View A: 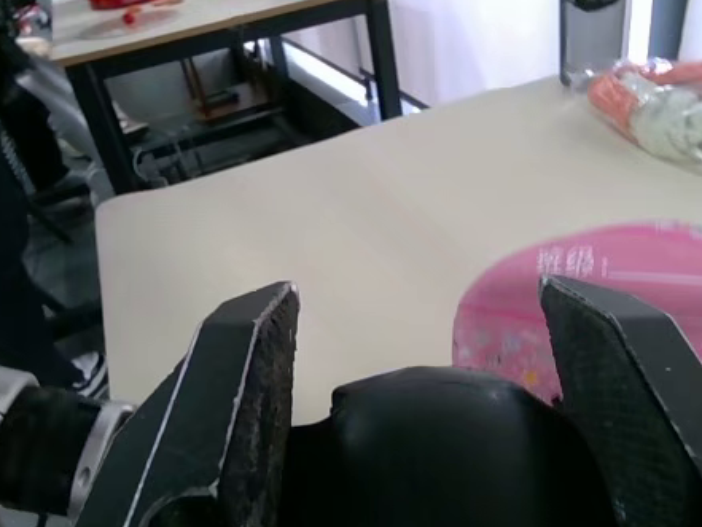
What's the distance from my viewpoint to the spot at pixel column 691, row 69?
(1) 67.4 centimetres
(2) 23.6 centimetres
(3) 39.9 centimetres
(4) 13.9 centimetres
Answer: (1) 67.4 centimetres
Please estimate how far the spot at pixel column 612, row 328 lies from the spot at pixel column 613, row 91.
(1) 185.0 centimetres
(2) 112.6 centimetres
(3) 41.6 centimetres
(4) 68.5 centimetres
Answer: (4) 68.5 centimetres
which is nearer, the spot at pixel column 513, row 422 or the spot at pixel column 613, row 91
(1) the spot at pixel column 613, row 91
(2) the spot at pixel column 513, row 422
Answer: (2) the spot at pixel column 513, row 422
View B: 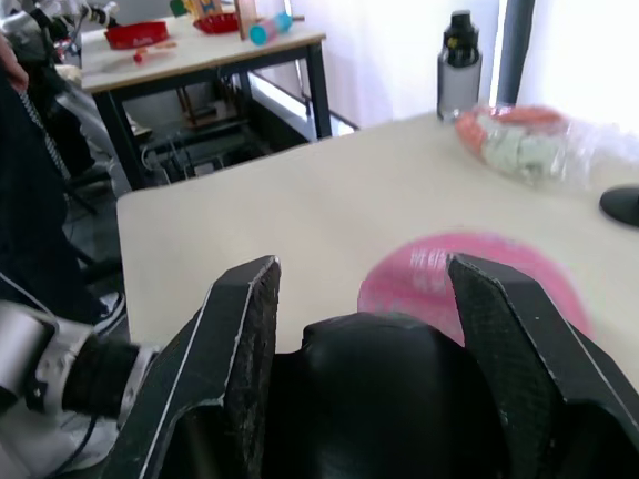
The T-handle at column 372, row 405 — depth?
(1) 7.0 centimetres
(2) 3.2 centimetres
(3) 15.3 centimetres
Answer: (1) 7.0 centimetres
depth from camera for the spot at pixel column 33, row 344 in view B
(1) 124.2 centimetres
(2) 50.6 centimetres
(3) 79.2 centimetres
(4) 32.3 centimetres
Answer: (4) 32.3 centimetres
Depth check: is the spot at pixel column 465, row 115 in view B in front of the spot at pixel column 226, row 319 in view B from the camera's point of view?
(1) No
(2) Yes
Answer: (1) No
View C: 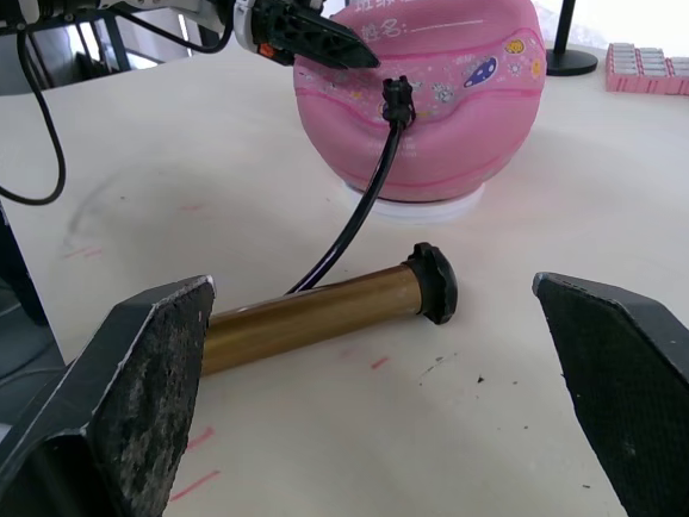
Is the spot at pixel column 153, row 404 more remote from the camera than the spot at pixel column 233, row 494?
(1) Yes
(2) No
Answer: (2) No
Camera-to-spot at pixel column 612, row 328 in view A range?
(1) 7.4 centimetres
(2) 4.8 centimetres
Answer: (1) 7.4 centimetres
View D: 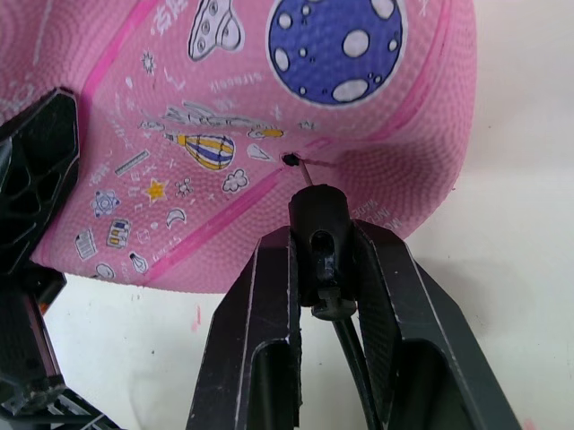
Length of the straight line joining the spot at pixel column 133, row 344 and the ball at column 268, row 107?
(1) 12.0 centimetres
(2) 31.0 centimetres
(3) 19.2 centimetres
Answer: (2) 31.0 centimetres
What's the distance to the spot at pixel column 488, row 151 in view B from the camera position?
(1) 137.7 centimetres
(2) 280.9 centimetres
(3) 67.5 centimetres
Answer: (3) 67.5 centimetres
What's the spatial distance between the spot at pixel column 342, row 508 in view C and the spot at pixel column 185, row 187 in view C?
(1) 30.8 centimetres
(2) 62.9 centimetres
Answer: (1) 30.8 centimetres
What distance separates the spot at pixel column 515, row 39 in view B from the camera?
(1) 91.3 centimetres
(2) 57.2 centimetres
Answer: (1) 91.3 centimetres
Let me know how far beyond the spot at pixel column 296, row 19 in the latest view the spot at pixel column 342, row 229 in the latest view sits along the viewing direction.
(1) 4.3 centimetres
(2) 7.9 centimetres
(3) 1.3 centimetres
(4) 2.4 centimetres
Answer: (4) 2.4 centimetres
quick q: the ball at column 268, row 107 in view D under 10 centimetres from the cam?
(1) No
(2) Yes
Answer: (2) Yes
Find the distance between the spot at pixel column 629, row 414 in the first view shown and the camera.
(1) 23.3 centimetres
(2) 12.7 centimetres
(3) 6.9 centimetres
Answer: (3) 6.9 centimetres
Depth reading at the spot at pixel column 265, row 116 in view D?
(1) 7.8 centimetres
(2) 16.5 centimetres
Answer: (1) 7.8 centimetres
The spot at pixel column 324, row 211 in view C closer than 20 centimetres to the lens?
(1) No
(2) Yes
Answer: (1) No
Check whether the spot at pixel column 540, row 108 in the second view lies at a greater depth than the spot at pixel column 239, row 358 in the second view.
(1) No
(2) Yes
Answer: (2) Yes
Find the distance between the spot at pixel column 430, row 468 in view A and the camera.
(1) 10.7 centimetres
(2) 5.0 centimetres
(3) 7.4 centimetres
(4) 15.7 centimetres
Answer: (3) 7.4 centimetres
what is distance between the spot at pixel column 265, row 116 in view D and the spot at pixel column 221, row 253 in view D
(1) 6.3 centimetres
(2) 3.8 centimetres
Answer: (1) 6.3 centimetres
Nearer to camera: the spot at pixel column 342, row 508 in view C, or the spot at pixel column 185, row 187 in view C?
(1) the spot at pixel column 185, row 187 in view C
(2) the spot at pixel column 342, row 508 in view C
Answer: (2) the spot at pixel column 342, row 508 in view C
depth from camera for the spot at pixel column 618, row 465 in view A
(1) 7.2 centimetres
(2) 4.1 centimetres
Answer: (1) 7.2 centimetres
